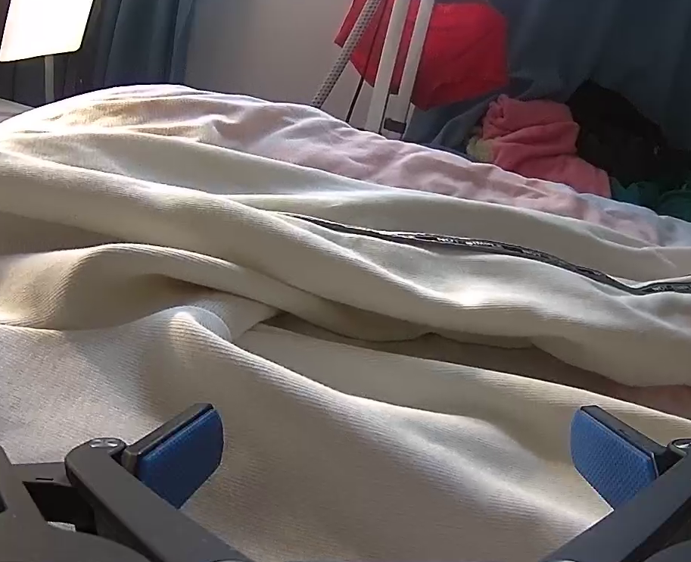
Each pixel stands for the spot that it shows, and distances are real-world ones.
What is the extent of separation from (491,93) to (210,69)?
0.874 metres

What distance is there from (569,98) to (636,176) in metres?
0.376

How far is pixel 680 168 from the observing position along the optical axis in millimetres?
1230

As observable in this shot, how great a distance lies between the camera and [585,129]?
1.388 meters

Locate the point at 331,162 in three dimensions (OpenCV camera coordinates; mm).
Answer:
(-12, -97, 460)

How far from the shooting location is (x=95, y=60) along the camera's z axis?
5.216ft

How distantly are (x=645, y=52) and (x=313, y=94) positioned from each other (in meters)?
1.024

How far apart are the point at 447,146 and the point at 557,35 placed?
1.564 ft

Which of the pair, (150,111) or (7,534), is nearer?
(7,534)

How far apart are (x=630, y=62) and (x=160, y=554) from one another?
177.9cm

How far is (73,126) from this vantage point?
15.68 inches

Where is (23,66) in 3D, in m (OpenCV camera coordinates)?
(-1.079, -0.697, 1.566)

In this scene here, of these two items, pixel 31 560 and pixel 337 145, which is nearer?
pixel 31 560

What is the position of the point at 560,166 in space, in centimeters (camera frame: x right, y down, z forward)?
(51.5, -27.8, 128.4)

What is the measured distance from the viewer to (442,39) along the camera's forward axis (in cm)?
122.8

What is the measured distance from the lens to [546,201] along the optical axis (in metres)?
0.532

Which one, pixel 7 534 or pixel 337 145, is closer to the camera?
pixel 7 534

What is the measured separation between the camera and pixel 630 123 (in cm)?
135.2

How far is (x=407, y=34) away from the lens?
123.7cm

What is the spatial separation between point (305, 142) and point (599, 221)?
0.971 ft

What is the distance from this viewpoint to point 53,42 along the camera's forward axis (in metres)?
1.140
